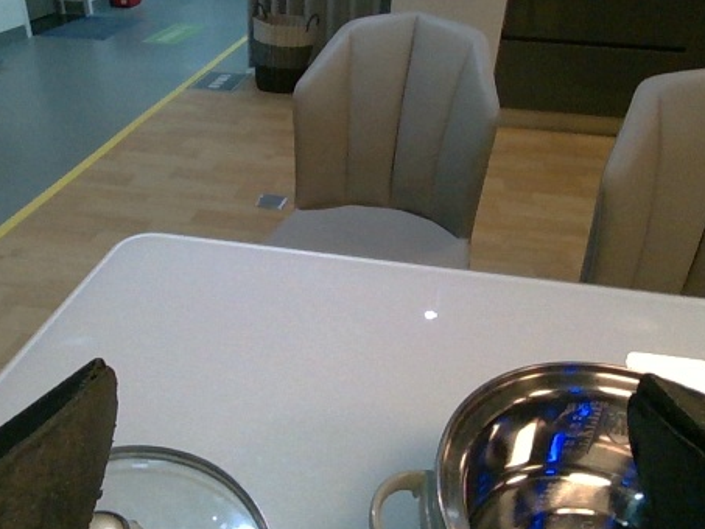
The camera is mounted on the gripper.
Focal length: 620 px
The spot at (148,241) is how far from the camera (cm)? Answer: Approximately 84.1 cm.
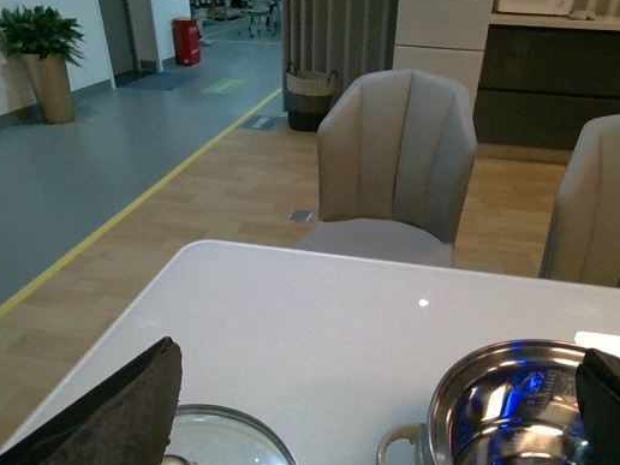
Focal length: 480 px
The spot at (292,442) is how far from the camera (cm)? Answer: Approximately 49.3 cm.
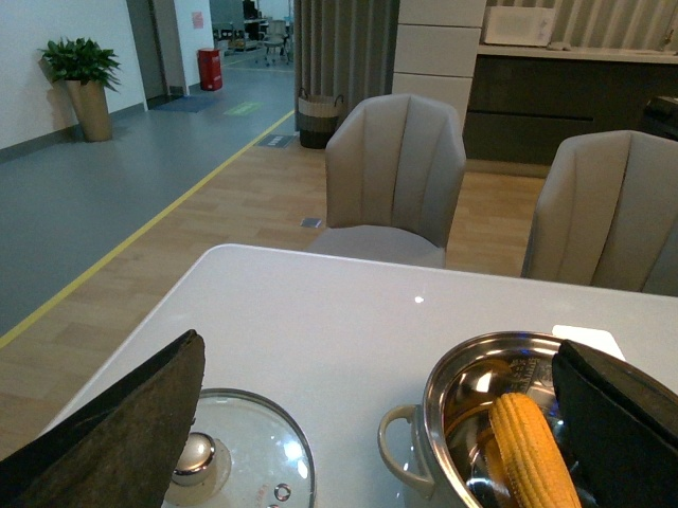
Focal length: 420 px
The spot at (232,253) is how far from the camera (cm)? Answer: Approximately 84.6 cm.
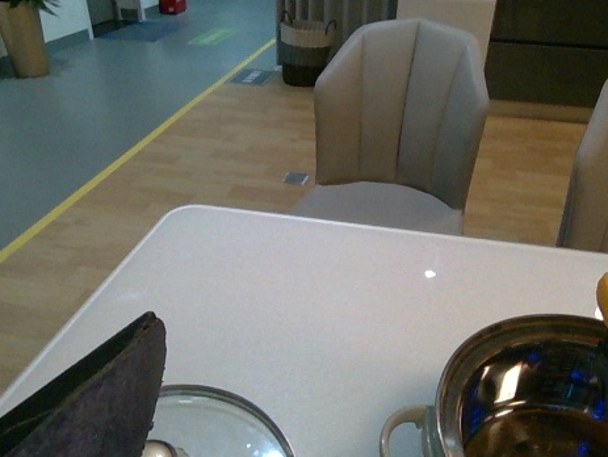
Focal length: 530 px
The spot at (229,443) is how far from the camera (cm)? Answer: Approximately 48.6 cm.
